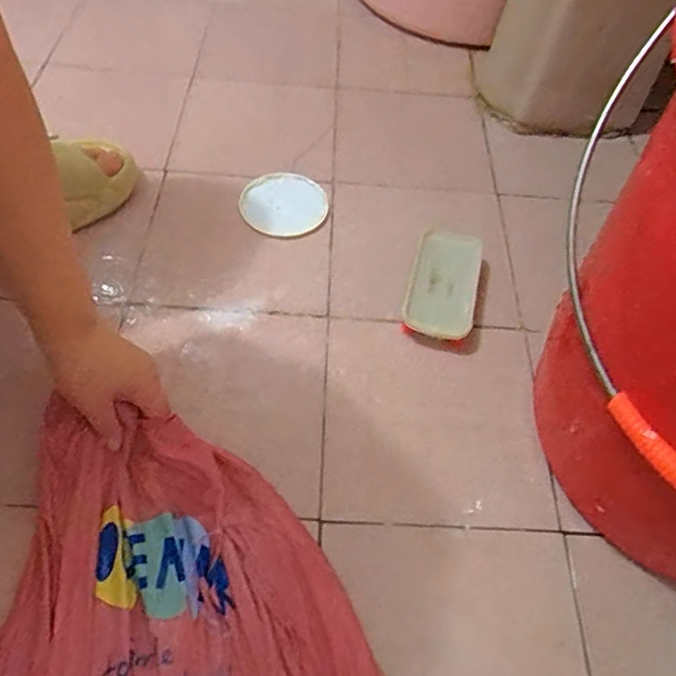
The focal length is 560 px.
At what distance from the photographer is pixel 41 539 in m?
0.419

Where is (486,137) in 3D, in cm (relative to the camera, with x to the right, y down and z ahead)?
(19.8, -26.7, 74.3)

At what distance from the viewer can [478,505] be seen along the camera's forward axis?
469 mm

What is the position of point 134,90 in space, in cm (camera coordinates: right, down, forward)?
(-27.4, -33.3, 74.9)

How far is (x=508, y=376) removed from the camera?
53.9 cm

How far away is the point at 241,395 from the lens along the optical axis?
1.671 feet

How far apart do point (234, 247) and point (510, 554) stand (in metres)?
0.403

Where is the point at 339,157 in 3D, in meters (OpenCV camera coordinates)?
(0.002, -0.224, 0.690)

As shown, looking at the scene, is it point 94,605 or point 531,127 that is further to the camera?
point 531,127

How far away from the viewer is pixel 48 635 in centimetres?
39.2

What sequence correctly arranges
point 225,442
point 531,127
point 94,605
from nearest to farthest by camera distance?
point 94,605 → point 225,442 → point 531,127

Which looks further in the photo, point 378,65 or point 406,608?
point 378,65

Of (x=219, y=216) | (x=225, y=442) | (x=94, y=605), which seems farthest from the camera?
(x=219, y=216)

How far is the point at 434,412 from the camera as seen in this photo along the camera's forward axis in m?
0.516

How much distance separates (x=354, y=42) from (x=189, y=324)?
551mm

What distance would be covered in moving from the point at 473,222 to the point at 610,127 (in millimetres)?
271

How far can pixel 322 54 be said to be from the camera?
792mm

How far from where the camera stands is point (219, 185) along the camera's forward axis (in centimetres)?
65.0

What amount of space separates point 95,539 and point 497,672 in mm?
317

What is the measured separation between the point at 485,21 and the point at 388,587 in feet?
2.843

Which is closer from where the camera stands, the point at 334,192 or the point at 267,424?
the point at 267,424

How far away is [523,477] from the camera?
48.6 centimetres

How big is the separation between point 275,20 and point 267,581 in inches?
31.57
